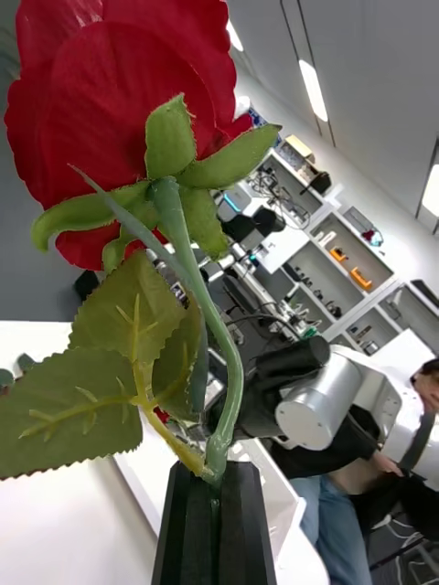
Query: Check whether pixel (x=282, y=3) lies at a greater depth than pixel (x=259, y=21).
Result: no
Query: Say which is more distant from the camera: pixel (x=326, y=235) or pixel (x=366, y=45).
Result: pixel (x=326, y=235)
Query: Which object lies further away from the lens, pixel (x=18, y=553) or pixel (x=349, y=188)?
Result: pixel (x=349, y=188)
